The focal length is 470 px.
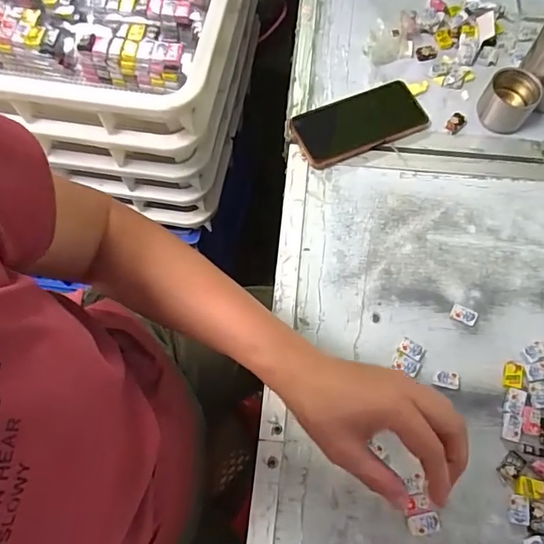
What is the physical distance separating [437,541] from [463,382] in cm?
15.3

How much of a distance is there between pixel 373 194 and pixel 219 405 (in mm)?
342

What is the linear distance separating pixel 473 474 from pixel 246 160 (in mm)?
1094

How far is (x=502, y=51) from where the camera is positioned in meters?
0.637

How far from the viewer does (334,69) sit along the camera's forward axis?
64.1cm

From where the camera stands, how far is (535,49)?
0.583m

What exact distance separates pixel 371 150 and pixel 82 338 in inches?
16.61

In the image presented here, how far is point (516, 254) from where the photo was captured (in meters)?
0.534

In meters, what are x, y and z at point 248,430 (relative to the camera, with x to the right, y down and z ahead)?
(-0.031, 0.215, 0.632)

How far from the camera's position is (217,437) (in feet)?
2.056

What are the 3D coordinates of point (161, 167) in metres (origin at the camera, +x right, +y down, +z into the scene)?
(-0.149, -0.140, 0.640)

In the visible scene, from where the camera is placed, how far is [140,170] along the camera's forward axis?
639mm

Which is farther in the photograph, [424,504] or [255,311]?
[424,504]

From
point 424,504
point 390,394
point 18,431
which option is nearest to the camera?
point 18,431

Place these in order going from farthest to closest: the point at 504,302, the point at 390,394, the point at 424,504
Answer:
the point at 504,302, the point at 424,504, the point at 390,394

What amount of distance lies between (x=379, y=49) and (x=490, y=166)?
0.214 metres

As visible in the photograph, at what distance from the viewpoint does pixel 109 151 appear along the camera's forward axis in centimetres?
62.9

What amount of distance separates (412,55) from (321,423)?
0.537 meters

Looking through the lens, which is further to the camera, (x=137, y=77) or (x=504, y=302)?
(x=137, y=77)

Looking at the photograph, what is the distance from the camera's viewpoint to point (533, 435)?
450 millimetres

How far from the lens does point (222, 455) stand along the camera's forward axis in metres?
0.621

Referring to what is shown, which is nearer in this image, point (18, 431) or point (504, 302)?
point (18, 431)

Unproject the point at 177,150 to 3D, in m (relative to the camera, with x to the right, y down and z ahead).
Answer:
(-0.121, -0.155, 0.610)
